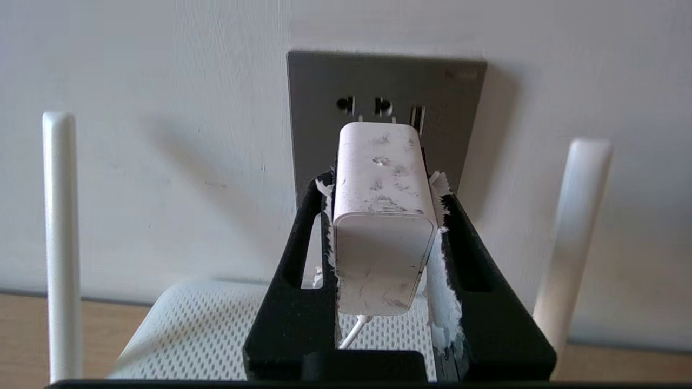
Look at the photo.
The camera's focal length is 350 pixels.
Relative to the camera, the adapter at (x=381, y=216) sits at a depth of 9.6 cm.
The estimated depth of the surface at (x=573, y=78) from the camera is 17.0 cm.
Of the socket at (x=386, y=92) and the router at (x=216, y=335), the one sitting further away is the router.
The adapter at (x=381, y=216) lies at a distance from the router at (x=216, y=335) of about 17.6 cm.
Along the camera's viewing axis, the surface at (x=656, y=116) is 17.7 cm out.
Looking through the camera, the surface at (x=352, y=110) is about 17.8 cm away.
